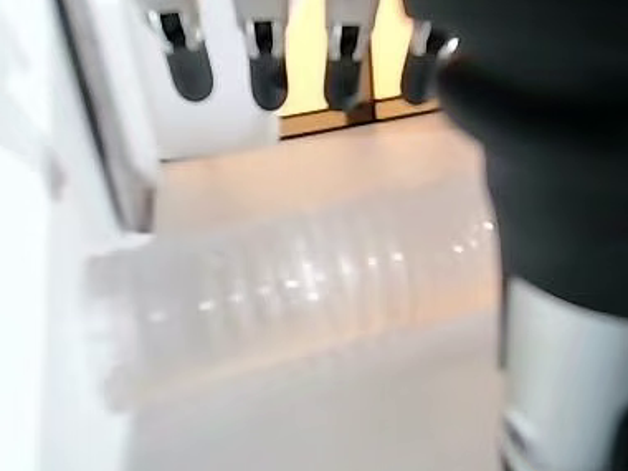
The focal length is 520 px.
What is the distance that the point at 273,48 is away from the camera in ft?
0.615

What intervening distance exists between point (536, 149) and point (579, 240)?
0.48 inches

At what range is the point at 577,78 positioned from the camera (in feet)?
0.172

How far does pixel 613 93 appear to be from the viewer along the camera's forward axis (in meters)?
0.051

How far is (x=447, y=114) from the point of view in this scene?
68 millimetres

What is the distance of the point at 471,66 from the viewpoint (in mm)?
61

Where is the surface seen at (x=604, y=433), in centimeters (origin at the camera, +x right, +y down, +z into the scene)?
(4.0, 2.7, 6.9)

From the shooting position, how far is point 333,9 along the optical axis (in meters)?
0.165

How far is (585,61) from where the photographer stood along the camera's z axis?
51 millimetres

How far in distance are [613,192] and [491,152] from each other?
14 mm

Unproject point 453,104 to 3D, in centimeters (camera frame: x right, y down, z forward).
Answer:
(1.7, -1.6, 6.5)

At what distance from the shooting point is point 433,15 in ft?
0.206

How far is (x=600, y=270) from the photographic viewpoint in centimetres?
5.9

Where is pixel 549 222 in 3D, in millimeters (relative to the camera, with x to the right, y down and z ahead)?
(28, -2, 61)

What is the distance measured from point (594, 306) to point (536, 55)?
30 mm
